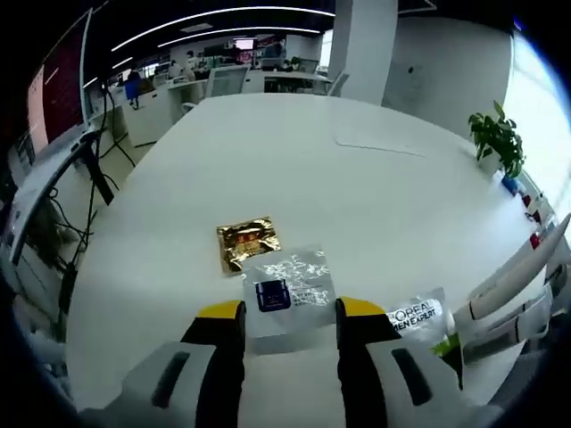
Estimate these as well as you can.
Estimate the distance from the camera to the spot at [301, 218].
Along the camera's viewing axis, the spot at [301, 218] is 0.226 m out.
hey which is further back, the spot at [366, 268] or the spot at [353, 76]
From the camera's viewpoint, the farther of the spot at [366, 268] and the spot at [353, 76] is the spot at [353, 76].
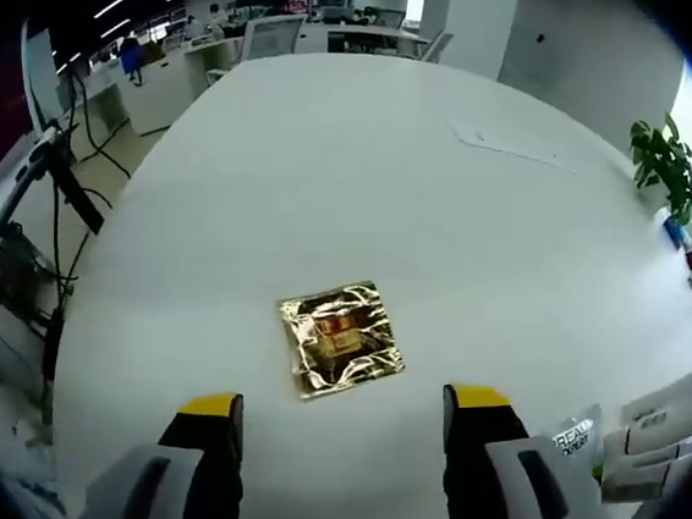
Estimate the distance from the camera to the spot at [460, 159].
Along the camera's viewing axis, the spot at [460, 159] is 0.272 m out.
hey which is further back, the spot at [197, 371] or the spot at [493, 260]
From the camera's viewpoint, the farther of the spot at [197, 371] and the spot at [493, 260] is the spot at [493, 260].
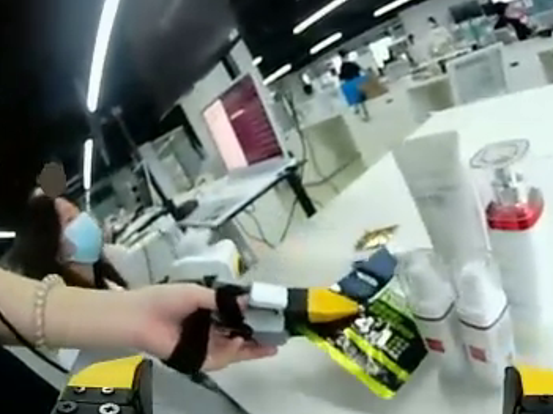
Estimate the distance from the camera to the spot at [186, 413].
Along the camera's viewing axis, the spot at [186, 413] is 0.302 m out.
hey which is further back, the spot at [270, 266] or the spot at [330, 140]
From the camera's viewpoint, the farther of the spot at [270, 266] and the spot at [330, 140] is the spot at [330, 140].
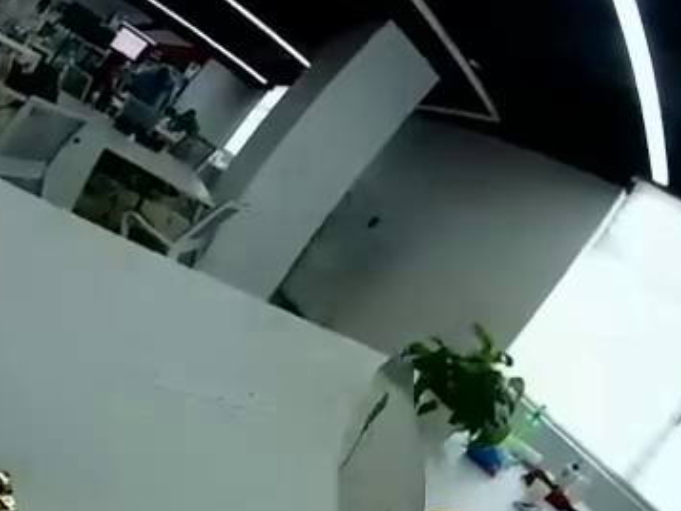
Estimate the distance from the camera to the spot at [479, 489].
Along the camera's viewing axis, the spot at [479, 489] is 0.929 m out.
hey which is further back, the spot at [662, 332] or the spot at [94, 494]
From the camera's viewpoint, the farther of the spot at [662, 332] and the spot at [94, 494] is the spot at [662, 332].
